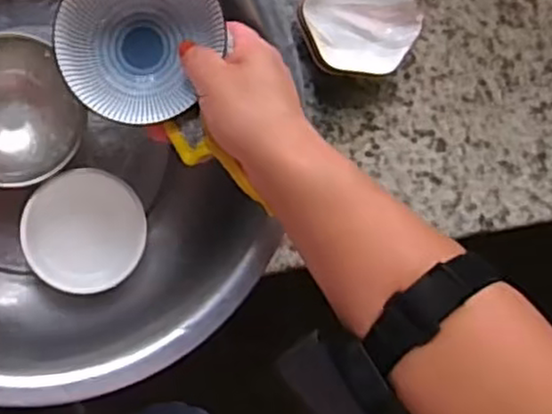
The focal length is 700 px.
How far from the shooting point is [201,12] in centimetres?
46.0

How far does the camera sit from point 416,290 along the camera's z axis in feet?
1.262

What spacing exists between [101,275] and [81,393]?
0.335 feet

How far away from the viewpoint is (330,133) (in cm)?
64.0

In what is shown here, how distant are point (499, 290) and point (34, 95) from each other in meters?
0.352

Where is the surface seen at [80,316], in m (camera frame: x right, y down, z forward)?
(-0.157, 0.086, 0.540)

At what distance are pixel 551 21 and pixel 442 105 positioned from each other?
13.7 cm

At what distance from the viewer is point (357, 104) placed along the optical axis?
2.126ft

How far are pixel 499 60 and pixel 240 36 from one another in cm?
32.1

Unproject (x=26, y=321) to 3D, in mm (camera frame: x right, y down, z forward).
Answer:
(-198, 90, 529)

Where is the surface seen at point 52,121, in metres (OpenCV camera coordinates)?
(-0.178, -0.068, 0.530)

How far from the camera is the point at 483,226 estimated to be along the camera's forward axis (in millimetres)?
684

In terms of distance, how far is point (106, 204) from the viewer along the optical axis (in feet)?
1.757

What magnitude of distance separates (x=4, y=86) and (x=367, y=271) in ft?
1.002

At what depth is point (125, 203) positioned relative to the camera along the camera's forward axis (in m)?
0.536

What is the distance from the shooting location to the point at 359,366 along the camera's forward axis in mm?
404

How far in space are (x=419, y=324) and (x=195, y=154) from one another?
17.2 centimetres

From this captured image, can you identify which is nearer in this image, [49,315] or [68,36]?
[68,36]

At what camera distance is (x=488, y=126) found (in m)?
0.686

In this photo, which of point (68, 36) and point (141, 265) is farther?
point (141, 265)
